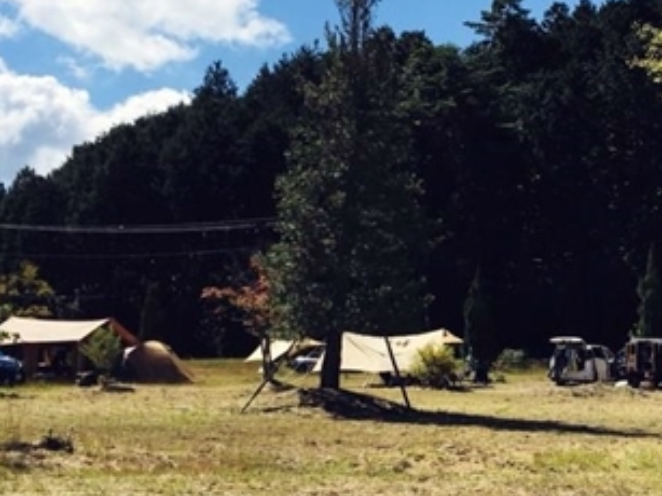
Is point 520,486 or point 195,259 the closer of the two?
point 520,486

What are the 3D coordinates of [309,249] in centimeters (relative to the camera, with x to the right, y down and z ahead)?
(-56, 2, 3105)

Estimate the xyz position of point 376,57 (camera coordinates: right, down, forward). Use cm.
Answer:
(130, -546, 3290)

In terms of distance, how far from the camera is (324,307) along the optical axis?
30.7 meters

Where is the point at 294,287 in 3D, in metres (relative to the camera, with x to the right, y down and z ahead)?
(-0.96, 1.05, 31.07)

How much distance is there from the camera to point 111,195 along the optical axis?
79809 millimetres

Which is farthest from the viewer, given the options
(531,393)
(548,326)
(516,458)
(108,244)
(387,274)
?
(108,244)

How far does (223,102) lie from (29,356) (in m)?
32.0

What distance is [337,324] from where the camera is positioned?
3081 centimetres

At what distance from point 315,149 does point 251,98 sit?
4766cm

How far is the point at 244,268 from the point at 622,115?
24495 millimetres

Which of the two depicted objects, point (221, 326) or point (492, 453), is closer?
point (492, 453)

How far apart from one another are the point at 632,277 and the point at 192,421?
43197 millimetres

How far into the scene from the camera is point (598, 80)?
65609 mm

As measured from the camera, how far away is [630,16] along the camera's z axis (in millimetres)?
68848

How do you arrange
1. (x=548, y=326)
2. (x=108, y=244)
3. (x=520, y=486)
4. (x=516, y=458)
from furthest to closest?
(x=108, y=244) → (x=548, y=326) → (x=516, y=458) → (x=520, y=486)

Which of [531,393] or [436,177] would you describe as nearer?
[531,393]

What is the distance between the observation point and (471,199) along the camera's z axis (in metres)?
66.8

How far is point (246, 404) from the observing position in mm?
30288

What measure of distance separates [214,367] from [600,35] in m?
31.1

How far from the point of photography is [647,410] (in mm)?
31368

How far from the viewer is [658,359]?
41.9m

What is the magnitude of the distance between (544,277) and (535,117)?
367 inches
